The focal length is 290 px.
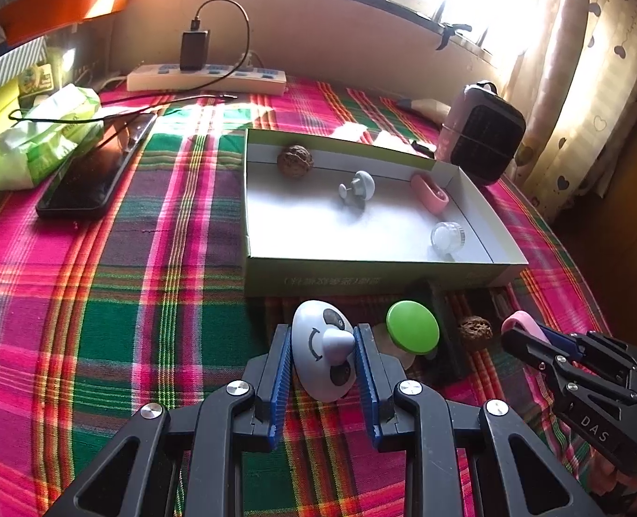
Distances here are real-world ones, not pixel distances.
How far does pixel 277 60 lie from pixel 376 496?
2.097 feet

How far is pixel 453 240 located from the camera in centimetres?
22.0

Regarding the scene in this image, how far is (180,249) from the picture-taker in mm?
172

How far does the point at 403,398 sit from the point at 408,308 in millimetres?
84

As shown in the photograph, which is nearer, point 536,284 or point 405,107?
point 536,284

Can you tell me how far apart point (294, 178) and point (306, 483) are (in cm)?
22.7

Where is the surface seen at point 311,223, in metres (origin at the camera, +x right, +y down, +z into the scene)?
(-0.005, -0.026, 0.217)

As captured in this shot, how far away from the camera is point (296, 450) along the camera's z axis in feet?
0.38

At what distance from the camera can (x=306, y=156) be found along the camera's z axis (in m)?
0.23

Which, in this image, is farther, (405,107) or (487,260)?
(405,107)

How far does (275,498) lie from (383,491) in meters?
0.06

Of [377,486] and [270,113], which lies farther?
[270,113]

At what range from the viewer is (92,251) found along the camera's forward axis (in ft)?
0.49

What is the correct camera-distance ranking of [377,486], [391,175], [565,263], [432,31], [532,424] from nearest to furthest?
[377,486] < [532,424] < [391,175] < [565,263] < [432,31]

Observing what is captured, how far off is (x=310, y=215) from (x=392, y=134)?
258mm

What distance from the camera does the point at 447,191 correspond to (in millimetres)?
316

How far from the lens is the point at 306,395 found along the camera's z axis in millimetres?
137

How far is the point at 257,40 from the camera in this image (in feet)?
1.42

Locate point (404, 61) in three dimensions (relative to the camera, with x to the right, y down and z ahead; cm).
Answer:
(18.7, -43.1, 50.4)

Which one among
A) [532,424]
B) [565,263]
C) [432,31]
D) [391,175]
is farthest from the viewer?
[432,31]

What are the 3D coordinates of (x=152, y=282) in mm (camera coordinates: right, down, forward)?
(-99, 14, 152)

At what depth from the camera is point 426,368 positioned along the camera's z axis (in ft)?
0.53

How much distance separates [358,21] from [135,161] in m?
0.50
